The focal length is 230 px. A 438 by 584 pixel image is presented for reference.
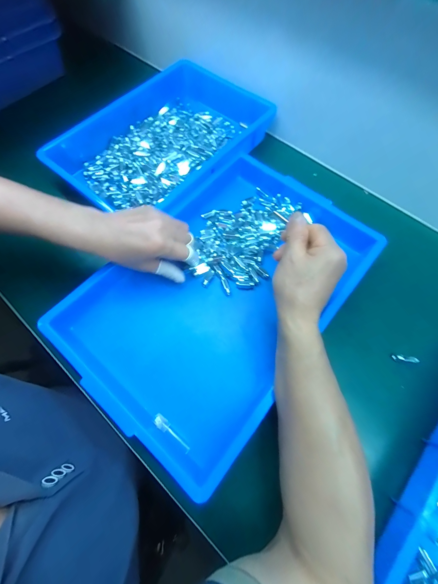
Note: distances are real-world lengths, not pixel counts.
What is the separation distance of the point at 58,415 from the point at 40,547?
145mm

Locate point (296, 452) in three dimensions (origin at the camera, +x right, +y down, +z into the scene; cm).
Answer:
(7.8, 16.2, 23.6)

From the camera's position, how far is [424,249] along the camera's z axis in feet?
1.33

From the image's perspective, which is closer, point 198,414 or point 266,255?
point 198,414

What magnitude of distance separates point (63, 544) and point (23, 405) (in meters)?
0.15

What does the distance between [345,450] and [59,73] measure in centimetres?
88.3

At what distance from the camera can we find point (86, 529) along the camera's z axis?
0.19 m

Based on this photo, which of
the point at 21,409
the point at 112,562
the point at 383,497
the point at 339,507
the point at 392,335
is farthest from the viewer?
the point at 392,335

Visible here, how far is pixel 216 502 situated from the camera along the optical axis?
26.4cm

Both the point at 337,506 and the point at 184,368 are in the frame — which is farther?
the point at 184,368

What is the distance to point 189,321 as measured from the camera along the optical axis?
35.3 cm

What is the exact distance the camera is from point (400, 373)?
0.33 meters

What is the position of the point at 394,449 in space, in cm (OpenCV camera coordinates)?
(22.5, 20.2, 30.0)

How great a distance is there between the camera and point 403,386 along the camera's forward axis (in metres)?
0.32

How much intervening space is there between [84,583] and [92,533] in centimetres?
3.1

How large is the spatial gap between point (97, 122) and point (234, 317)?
16.86 inches

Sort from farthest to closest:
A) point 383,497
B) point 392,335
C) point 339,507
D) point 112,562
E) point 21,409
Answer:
1. point 392,335
2. point 383,497
3. point 21,409
4. point 339,507
5. point 112,562

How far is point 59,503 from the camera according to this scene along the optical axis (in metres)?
0.19

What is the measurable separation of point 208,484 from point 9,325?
469mm

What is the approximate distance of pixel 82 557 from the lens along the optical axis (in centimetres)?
17.2

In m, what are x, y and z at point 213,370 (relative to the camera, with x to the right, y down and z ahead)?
(-0.007, 0.108, 0.323)

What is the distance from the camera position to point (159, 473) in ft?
0.95

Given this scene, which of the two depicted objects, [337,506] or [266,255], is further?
[266,255]
